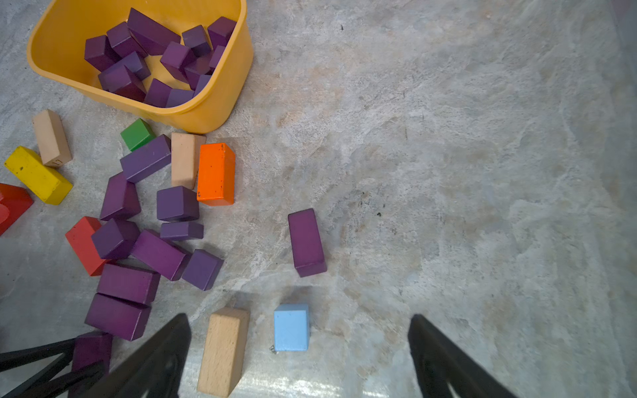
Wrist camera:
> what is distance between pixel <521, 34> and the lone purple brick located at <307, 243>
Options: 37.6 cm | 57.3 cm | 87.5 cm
37.6 cm
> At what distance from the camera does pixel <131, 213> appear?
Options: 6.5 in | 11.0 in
11.0 in
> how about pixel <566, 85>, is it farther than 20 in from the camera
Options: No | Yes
No
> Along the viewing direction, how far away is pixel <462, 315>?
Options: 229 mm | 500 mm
229 mm
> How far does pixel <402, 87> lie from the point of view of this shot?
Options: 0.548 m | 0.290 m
0.290 m
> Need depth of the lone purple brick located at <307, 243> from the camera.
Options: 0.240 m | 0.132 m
0.240 m
